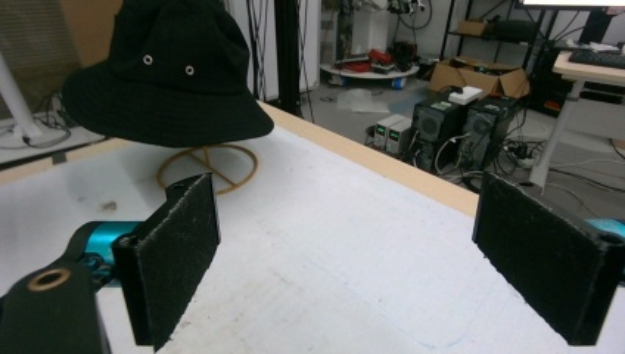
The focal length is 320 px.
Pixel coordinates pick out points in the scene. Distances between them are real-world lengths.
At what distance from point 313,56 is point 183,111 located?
2371 mm

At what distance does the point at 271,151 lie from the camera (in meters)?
0.577

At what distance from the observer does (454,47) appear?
3.105 m

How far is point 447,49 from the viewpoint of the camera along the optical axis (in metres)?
3.146

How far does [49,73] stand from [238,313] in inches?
101.77

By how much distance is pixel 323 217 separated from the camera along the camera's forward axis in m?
0.424

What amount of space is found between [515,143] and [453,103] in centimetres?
58.4

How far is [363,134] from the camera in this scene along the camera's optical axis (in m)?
2.155

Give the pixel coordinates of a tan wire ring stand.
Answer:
(208,164)

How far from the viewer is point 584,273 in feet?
0.207

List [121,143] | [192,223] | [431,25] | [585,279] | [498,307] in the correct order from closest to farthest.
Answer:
[585,279]
[192,223]
[498,307]
[121,143]
[431,25]

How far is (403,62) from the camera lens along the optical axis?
303.7 cm

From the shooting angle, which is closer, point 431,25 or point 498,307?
point 498,307

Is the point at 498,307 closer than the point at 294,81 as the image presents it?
Yes

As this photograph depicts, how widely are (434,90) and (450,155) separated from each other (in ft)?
3.672

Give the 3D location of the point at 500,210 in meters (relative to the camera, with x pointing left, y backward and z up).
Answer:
(-0.052, -0.088, -0.009)

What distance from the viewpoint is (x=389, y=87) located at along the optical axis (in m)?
3.004

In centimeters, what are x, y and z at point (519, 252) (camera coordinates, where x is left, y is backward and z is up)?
(-5.3, -8.1, -1.9)
